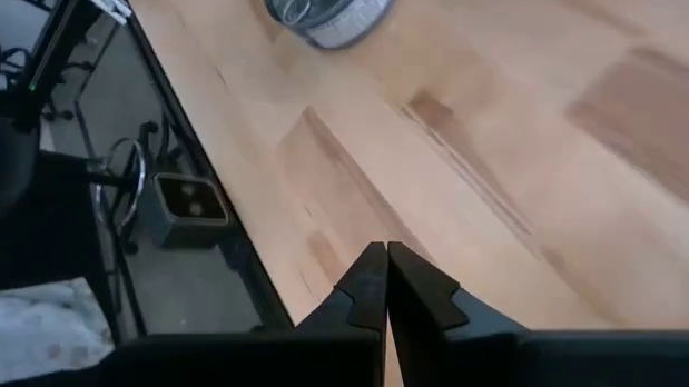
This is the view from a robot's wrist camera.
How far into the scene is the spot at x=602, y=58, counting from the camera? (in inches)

That's 6.0in.

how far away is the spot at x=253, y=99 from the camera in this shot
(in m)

0.279m from the camera.

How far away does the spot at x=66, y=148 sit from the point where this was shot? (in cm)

Somewhere near 263.2cm.

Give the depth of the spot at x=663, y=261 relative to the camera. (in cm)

The camera is 13.0cm from the spot at x=663, y=261.

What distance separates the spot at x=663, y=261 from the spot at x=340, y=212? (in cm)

Roughly 15.0cm.

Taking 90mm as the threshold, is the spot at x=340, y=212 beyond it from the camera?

Yes.

